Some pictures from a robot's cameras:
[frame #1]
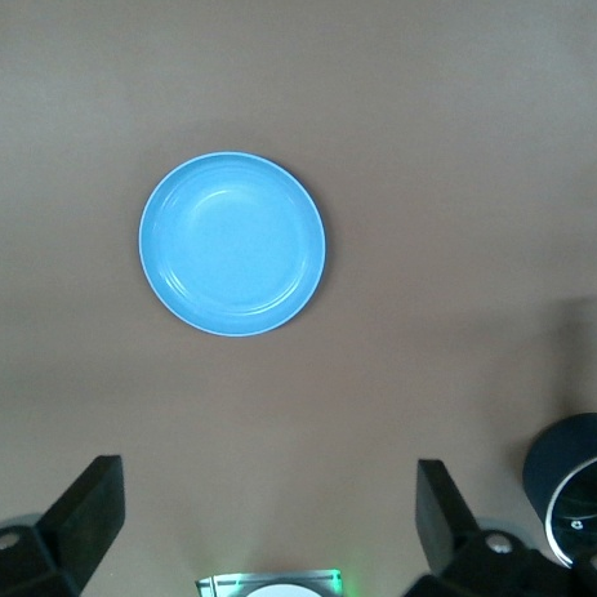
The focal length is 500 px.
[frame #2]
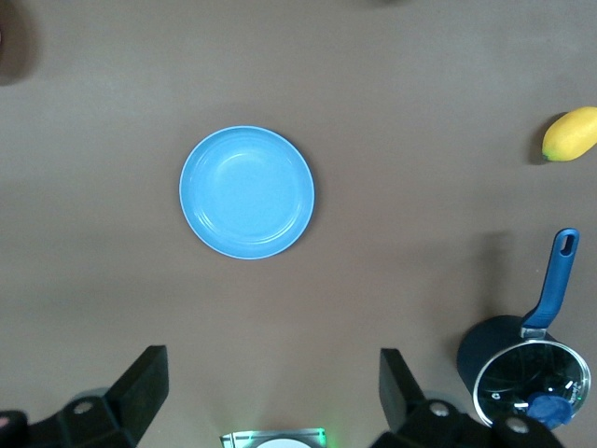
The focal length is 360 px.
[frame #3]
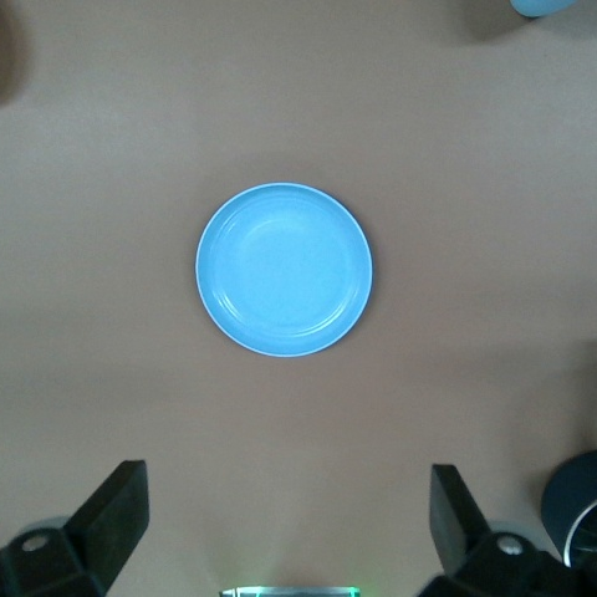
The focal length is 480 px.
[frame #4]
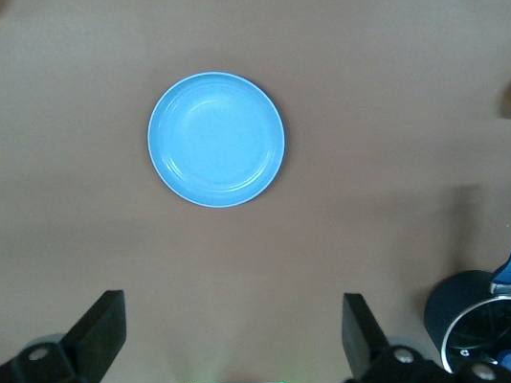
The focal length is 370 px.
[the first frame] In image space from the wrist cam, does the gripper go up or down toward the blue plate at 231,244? Up.
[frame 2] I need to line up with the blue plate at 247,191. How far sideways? Left: 6.6 cm.
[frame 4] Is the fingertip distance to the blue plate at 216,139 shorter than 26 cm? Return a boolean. False
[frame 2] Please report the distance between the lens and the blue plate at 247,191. 55.0 cm.
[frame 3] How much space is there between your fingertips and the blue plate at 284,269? 41.2 cm.
